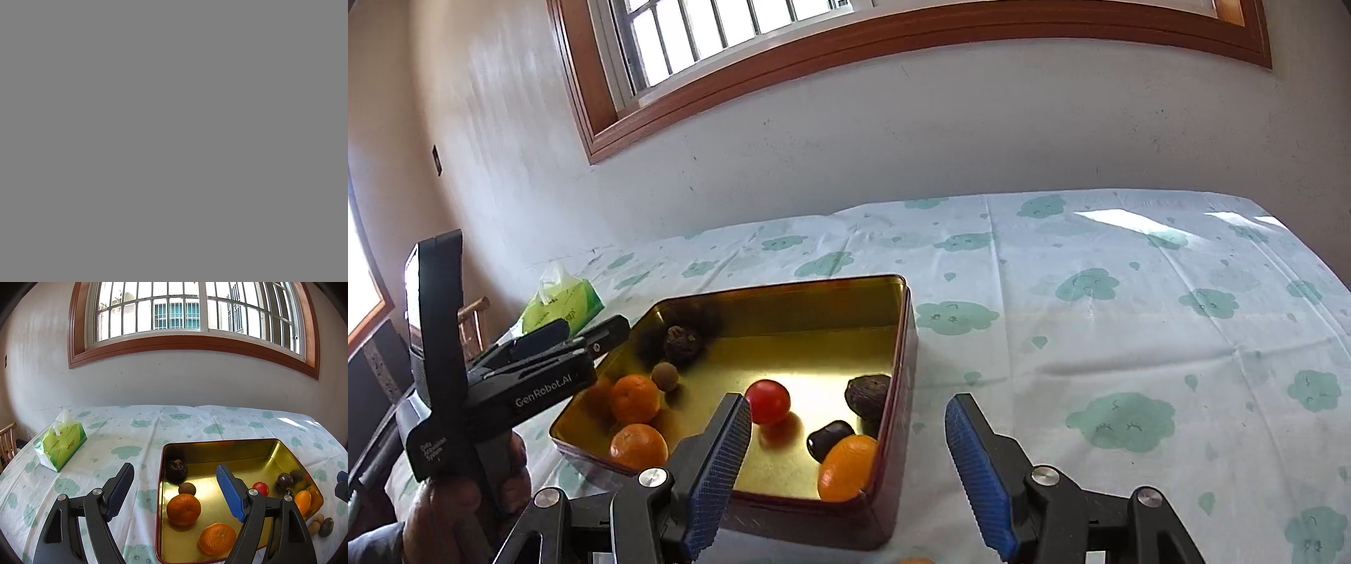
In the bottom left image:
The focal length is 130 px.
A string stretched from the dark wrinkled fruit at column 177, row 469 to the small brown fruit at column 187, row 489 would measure 39mm.
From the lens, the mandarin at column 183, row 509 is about 131mm away.
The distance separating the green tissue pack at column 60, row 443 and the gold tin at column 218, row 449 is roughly 326mm.
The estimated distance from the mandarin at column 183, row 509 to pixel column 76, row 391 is 836mm.
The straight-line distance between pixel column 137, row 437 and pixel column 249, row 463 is 259mm.
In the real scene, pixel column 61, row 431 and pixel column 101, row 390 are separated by 462mm, point to point.
